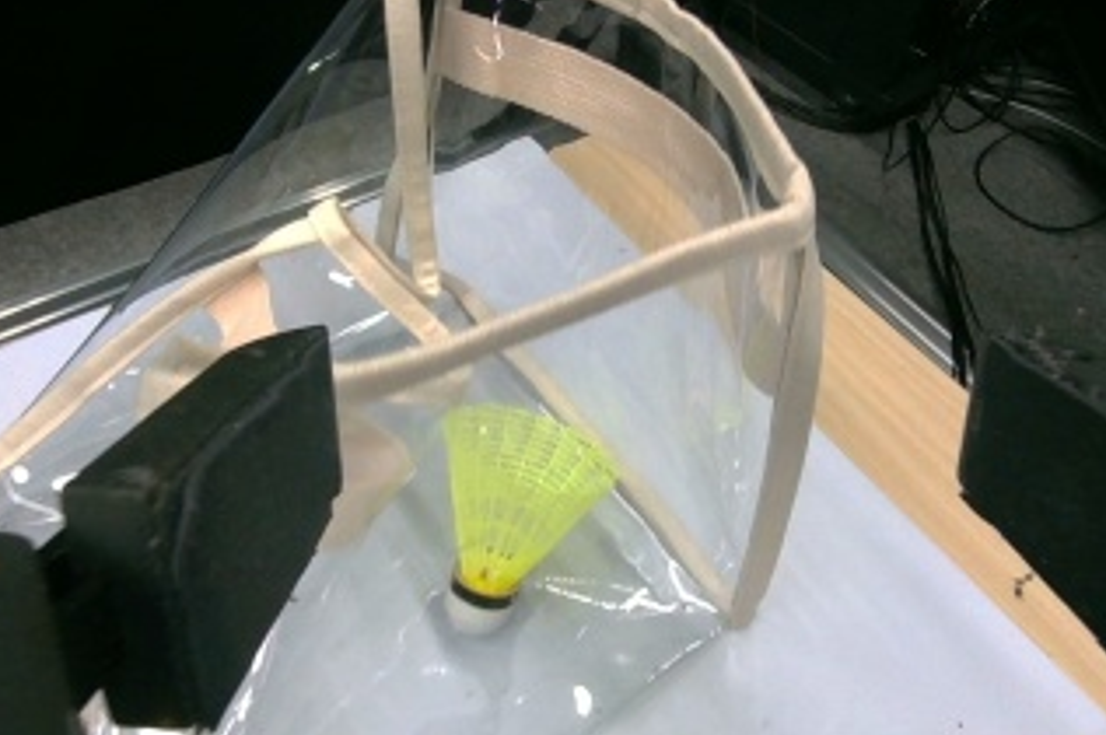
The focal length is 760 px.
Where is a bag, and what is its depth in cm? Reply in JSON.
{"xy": [509, 197], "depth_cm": 43.9}
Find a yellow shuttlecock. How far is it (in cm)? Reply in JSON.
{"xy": [533, 474], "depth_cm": 26.3}
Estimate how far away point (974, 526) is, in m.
0.347
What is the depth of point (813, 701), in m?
0.284
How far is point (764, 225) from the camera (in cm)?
14.7
